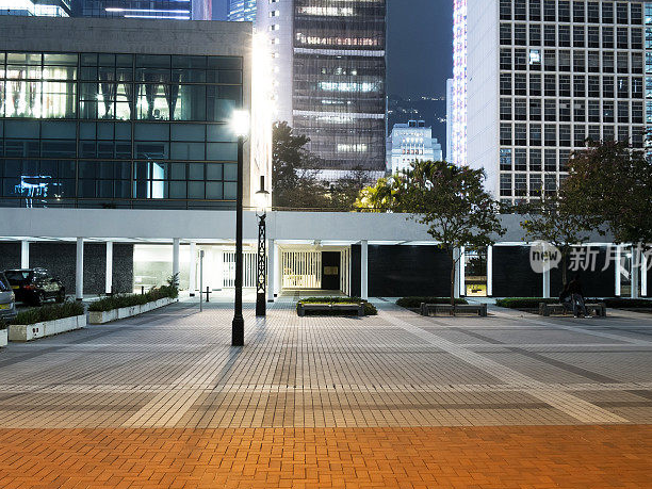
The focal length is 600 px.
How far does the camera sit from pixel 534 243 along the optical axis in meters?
35.5

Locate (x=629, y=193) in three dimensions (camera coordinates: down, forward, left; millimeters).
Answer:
(-2226, 26061, -13221)

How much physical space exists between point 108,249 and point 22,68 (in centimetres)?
1298

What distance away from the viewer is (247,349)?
1359cm

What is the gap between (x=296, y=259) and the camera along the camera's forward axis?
45.6 meters

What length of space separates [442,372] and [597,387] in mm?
2578

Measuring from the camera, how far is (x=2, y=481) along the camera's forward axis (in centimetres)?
524

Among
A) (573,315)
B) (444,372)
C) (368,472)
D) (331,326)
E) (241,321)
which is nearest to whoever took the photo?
(368,472)

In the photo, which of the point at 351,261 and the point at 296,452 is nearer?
the point at 296,452

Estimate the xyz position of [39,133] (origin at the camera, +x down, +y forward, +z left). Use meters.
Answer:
(-6.87, 38.03, 17.74)

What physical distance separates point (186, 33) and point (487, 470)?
3833 cm

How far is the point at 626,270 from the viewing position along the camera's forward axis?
3656cm

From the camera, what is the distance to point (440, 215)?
82.7 ft

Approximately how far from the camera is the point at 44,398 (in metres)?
8.47

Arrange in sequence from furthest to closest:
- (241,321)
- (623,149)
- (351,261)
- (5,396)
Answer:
(351,261), (623,149), (241,321), (5,396)

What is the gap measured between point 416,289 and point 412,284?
0.33m

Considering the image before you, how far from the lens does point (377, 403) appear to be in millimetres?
8288

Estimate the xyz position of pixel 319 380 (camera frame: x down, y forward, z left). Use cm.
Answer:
(223, 984, 11)

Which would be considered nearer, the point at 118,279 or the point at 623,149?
the point at 623,149

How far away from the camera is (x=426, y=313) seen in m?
23.4

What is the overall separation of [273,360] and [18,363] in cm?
478

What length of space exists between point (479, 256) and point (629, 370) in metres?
26.4

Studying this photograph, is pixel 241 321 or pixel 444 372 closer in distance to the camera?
pixel 444 372
